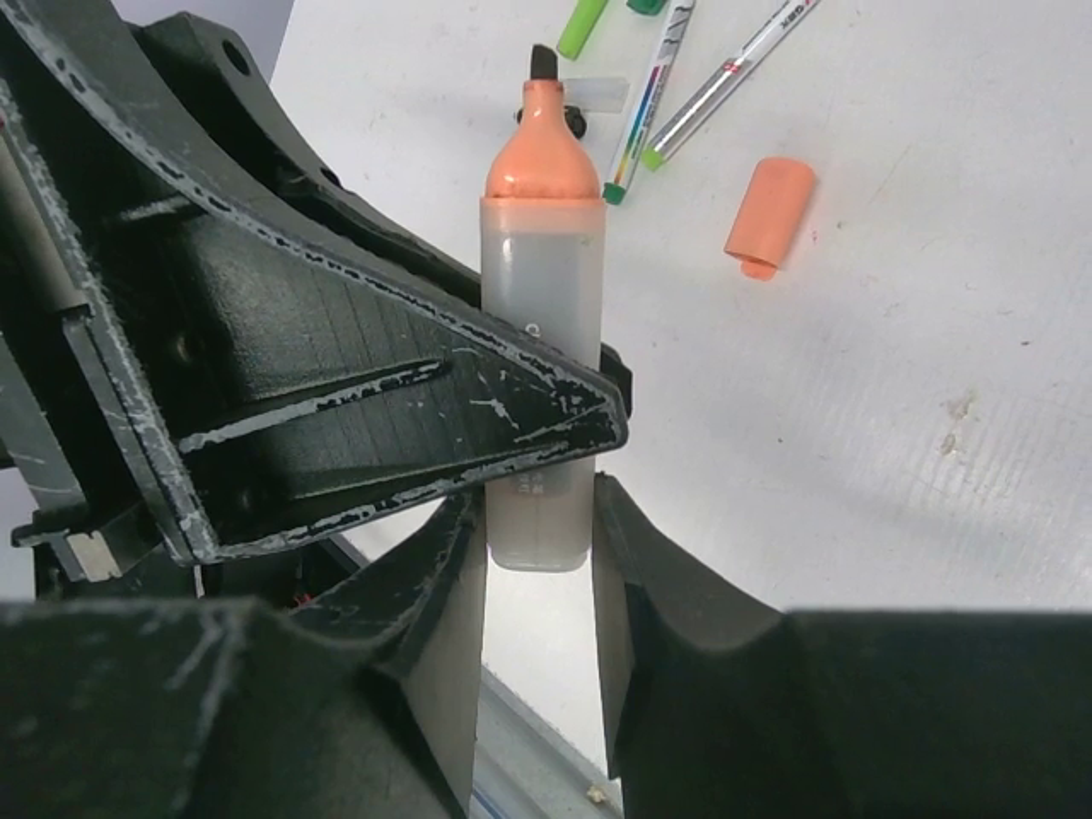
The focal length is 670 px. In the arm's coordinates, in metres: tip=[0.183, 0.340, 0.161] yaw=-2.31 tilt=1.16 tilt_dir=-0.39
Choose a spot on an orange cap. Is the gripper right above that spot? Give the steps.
Orange cap: at (772, 212)
Spot straight below the gripper: (542, 492)
Gap right in the picture ≈ 0.014 m
Gap up in the picture ≈ 0.111 m
Picture right, in the arm's axes = (cos(yaw), sin(yaw)) = (cos(-2.31), sin(-2.31)) = (-0.674, -0.739)
Picture up, in the arm's axes = (-sin(yaw), cos(yaw)) = (0.739, -0.674)
Move = gap right × picture right + gap up × picture up = 0.014 × (-0.674, -0.739) + 0.111 × (0.739, -0.674) = (0.073, -0.085) m
New position = tip + move = (0.183, 0.340) + (0.073, -0.085) = (0.256, 0.255) m
Length of the move = √(0.073² + (-0.085)²) = 0.112 m
Lined up (within 0.02 m)? 0.112 ≥ 0.02, so no
